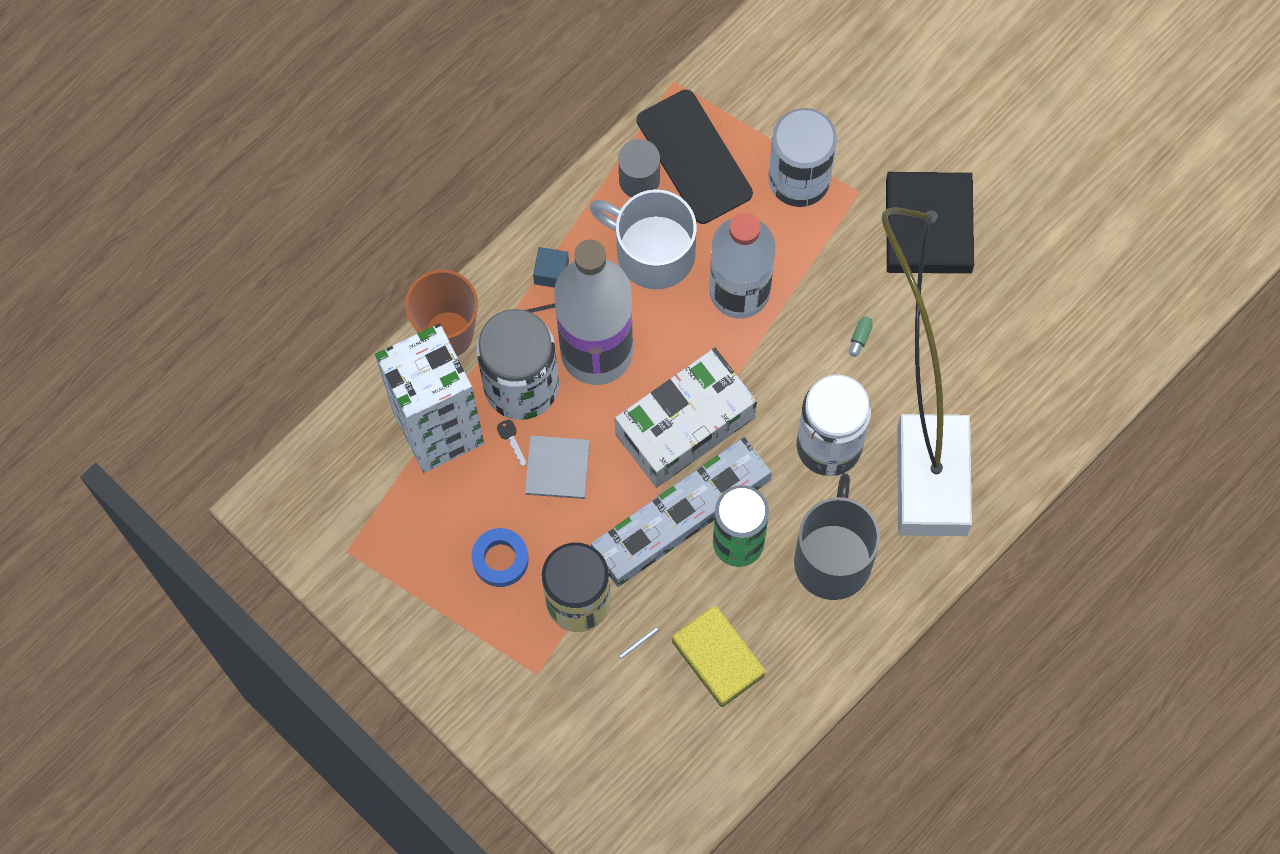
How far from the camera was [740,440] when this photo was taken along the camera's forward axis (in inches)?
116.73

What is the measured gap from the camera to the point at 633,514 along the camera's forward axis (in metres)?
2.94

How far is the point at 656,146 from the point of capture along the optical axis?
3.08 m

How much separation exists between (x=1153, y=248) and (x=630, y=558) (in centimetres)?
65.0

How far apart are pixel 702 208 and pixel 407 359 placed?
0.42 m

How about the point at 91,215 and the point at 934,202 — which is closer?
the point at 934,202

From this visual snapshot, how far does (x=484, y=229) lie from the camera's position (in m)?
3.89

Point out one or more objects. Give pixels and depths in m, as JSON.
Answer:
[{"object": "box", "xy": [678, 511], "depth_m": 2.945}, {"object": "can", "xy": [802, 157], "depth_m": 2.959}]

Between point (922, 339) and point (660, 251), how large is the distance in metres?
0.29

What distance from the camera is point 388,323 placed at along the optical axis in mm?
3850

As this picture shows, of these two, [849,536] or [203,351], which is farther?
[203,351]

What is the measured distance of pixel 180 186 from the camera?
3.91 metres

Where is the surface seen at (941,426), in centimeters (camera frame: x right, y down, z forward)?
(30.2, -0.1, 290.4)

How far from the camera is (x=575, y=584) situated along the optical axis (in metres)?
2.84

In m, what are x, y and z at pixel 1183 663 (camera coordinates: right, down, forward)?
(0.696, 0.303, 3.717)

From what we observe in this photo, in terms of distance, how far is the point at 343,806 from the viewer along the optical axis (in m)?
3.67

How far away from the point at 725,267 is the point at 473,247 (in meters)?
1.02
